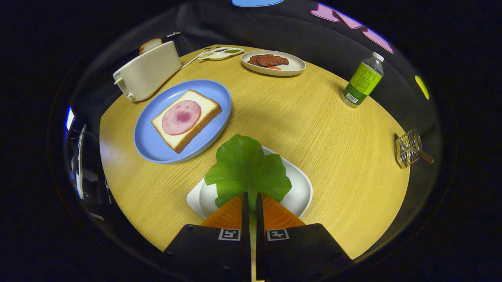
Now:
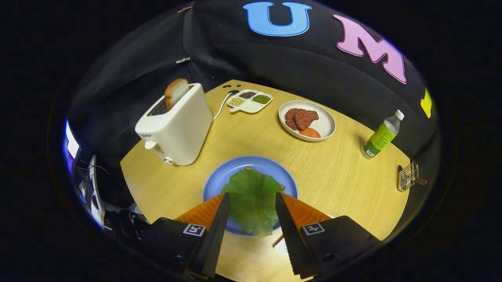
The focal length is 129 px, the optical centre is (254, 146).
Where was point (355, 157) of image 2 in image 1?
[331, 99]
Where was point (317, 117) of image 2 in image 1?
[286, 62]
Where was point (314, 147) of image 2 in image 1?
[274, 81]
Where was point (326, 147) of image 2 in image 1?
[290, 83]
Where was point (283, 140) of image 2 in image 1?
[240, 74]
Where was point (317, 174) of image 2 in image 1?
[271, 103]
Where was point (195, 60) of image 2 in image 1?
[184, 33]
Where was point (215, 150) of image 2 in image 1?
hidden
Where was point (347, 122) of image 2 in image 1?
[325, 73]
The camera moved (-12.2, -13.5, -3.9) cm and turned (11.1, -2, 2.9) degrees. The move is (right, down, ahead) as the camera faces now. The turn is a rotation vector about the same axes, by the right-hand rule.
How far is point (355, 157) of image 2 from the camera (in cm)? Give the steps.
In image 1: (331, 99)
Lens distortion: too large to triangulate
Depth by eye ≈ 31.5 cm
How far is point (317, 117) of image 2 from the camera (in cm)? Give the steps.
In image 1: (286, 62)
Lens distortion: too large to triangulate
Depth by eye ≈ 40.6 cm
